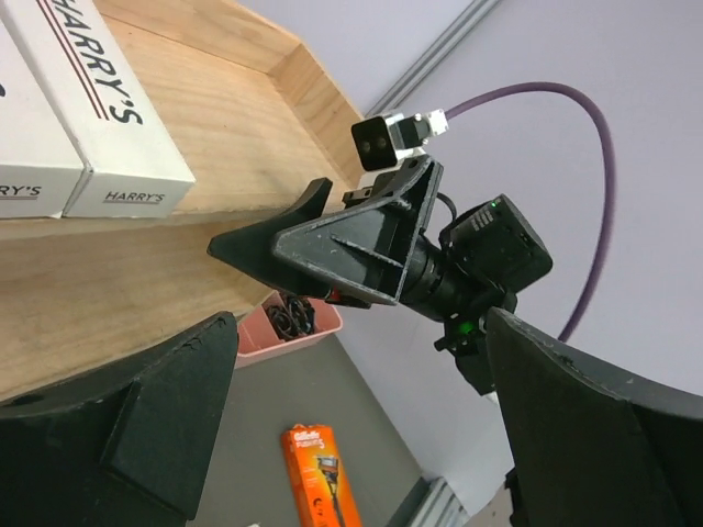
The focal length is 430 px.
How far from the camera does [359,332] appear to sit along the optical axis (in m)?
1.015

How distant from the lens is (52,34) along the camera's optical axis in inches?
8.37

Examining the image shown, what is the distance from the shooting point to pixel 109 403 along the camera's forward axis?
2.95 inches

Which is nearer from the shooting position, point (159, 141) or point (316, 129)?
point (159, 141)

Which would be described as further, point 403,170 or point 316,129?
point 316,129

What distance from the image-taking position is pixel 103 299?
42.1 centimetres

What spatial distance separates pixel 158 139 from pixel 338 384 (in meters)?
0.765

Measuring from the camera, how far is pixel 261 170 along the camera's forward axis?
1.159 feet

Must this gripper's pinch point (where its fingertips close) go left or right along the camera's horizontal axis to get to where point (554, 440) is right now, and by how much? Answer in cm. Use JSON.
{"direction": "right", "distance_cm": 4.3}

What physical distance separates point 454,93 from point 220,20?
23.18 inches

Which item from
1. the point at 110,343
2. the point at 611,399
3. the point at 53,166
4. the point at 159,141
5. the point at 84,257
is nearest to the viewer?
the point at 611,399

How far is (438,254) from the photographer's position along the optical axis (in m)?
0.339

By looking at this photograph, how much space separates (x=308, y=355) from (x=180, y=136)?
66.8 cm

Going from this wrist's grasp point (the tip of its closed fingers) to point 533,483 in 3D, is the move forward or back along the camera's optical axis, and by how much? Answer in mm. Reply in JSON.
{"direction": "back", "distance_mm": 42}

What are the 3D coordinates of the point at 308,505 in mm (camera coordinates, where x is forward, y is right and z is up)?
(666, -77, -378)

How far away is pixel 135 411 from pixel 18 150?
135mm

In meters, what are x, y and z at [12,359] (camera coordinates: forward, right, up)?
(0.337, -0.274, -0.076)

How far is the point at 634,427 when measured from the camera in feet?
0.221

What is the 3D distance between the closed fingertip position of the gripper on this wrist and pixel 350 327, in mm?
886

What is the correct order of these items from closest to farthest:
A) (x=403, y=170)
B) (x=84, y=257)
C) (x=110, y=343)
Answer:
1. (x=403, y=170)
2. (x=110, y=343)
3. (x=84, y=257)

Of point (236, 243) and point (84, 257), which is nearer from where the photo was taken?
point (236, 243)

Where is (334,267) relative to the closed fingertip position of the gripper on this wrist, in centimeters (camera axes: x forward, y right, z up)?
(9.3, -1.4, 1.7)

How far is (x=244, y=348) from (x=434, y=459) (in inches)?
20.87

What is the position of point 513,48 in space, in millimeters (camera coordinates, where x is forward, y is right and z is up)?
(805, 296, 408)

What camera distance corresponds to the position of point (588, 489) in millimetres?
81

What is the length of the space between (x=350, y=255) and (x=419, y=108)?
0.739 m

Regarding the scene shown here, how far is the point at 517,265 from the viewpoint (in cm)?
32.6
